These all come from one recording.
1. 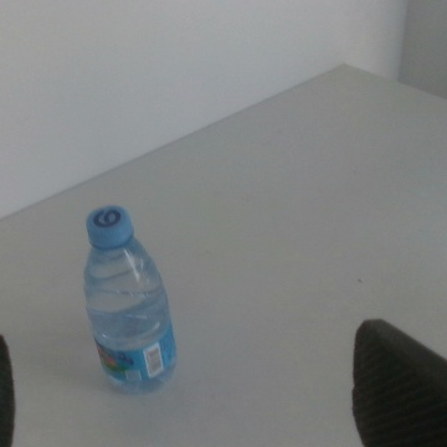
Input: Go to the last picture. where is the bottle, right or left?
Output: left
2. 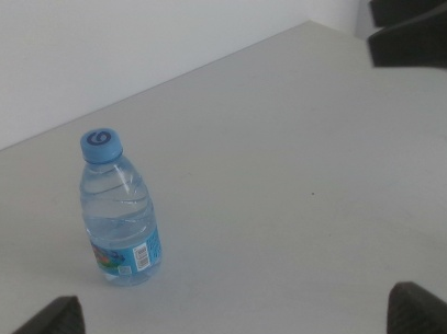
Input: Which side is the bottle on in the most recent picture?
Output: left
